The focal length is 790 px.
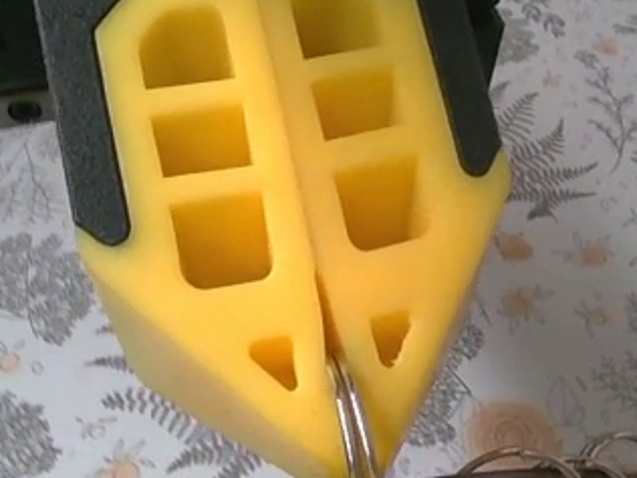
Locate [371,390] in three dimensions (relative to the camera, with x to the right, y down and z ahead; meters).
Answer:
(0.006, 0.017, 0.088)

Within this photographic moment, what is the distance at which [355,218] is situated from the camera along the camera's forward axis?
9.8cm

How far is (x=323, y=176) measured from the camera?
92mm

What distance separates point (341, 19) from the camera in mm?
102

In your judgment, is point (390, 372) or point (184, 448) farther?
point (184, 448)

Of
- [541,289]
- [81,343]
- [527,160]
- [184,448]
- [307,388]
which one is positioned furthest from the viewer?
[527,160]

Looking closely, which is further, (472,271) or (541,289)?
(541,289)

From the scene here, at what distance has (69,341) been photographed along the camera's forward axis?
37.3 cm

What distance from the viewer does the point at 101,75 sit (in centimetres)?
9.3

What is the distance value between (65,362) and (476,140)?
1.017 ft

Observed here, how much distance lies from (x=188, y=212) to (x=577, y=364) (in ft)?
1.054

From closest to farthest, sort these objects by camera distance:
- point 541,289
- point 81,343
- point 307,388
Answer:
1. point 307,388
2. point 81,343
3. point 541,289

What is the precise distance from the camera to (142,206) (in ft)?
0.292

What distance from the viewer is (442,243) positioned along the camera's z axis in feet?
0.300

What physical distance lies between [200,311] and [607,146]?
0.447 metres

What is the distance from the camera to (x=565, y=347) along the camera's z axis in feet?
1.244

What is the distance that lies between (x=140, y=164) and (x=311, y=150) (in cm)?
2.0

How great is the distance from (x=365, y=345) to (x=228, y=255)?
2.1 cm

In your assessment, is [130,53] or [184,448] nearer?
[130,53]

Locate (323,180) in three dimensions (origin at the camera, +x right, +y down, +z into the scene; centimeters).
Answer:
(0.1, -0.7, 9.2)

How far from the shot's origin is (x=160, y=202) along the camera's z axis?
8.9cm

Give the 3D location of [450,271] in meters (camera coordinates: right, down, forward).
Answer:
(0.015, 0.004, 0.091)
